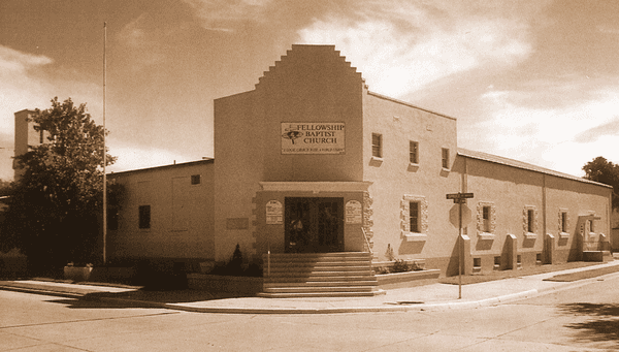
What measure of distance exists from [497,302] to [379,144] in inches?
342

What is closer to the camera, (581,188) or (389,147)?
(389,147)

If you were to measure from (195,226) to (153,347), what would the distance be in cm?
1643

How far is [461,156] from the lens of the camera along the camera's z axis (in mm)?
27562

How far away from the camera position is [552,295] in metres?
18.5

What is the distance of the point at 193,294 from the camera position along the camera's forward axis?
61.4 ft

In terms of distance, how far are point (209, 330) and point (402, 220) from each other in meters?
13.5

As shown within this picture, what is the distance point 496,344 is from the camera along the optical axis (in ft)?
32.0

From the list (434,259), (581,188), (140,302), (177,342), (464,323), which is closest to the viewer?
(177,342)

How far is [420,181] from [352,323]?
43.5ft

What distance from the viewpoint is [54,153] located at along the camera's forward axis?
27875 millimetres

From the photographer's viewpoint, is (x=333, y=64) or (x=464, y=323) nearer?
(x=464, y=323)

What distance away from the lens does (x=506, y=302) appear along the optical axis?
16.9m

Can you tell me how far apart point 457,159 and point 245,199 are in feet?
38.4

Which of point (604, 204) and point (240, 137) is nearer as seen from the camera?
point (240, 137)

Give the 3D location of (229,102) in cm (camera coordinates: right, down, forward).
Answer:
(-341, -312, 2297)

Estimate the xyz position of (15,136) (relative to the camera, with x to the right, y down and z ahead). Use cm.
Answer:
(-1988, -266, 3647)

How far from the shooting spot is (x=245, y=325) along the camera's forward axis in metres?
12.8

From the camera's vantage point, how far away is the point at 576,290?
784 inches

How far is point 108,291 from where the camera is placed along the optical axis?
20062mm

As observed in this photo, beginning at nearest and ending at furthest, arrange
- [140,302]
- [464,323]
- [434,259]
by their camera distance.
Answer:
[464,323] < [140,302] < [434,259]

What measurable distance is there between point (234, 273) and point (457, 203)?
28.2ft

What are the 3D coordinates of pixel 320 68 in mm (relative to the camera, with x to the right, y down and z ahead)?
(428, -4235, 21250)
